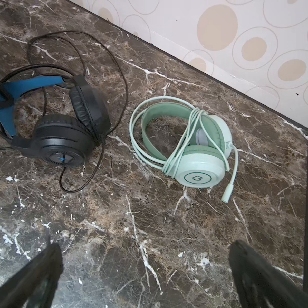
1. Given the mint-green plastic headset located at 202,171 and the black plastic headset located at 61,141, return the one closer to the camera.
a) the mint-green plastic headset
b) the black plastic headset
b
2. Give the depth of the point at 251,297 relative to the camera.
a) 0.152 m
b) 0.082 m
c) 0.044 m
b
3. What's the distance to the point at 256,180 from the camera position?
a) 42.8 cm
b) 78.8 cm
a
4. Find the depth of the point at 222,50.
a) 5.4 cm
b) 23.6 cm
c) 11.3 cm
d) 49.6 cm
d
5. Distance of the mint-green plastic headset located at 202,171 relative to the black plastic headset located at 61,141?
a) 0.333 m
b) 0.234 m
b
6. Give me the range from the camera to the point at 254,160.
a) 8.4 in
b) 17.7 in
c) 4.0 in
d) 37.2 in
b
